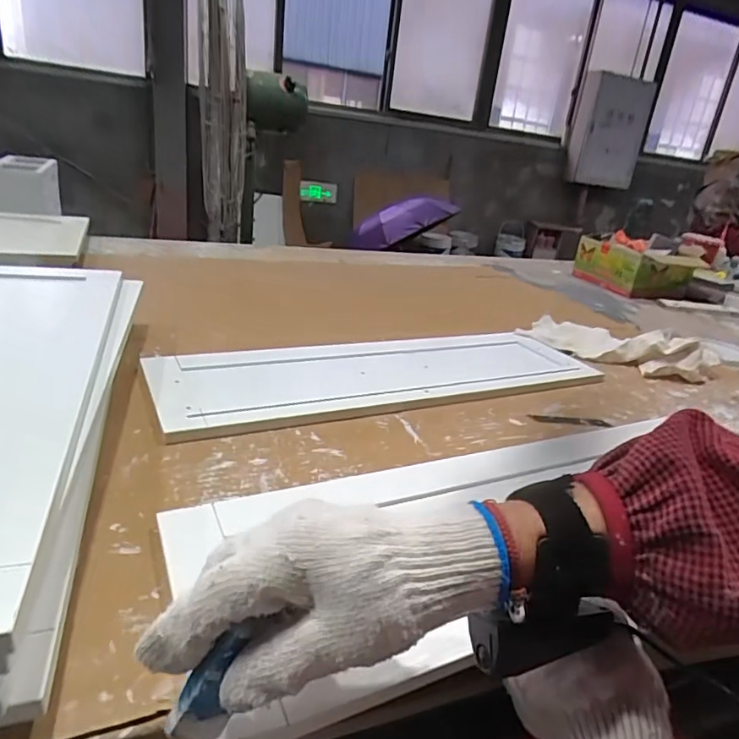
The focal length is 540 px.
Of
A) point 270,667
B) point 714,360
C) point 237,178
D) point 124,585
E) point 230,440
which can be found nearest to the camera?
point 270,667

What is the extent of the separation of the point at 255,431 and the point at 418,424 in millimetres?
176

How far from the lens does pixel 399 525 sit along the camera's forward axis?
0.775 feet

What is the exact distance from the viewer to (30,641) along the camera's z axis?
270mm

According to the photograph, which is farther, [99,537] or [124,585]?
[99,537]

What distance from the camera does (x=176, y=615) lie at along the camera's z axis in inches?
8.62

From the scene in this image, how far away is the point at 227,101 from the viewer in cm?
141.6

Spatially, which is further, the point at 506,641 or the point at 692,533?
the point at 506,641

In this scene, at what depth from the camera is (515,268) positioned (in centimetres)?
156.0

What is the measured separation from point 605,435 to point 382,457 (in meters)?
0.258

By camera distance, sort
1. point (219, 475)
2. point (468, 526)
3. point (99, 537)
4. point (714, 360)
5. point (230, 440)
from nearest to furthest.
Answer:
point (468, 526) → point (99, 537) → point (219, 475) → point (230, 440) → point (714, 360)

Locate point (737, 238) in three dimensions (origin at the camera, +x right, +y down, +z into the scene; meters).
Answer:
(1.584, -0.562, 2.307)

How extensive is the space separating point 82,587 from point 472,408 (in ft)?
1.446

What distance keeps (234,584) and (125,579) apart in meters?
0.173

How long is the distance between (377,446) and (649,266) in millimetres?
1104

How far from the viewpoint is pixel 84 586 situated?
0.333 m

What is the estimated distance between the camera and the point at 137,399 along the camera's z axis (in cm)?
55.9

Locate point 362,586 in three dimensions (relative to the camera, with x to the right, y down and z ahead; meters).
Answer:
(-0.003, 0.086, 0.213)

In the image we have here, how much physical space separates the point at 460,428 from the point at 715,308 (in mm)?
1061

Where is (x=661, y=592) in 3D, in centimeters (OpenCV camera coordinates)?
(12.6, 9.6, 23.1)

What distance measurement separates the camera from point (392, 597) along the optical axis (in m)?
0.215

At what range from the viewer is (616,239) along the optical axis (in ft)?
4.928

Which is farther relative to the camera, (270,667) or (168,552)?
(168,552)
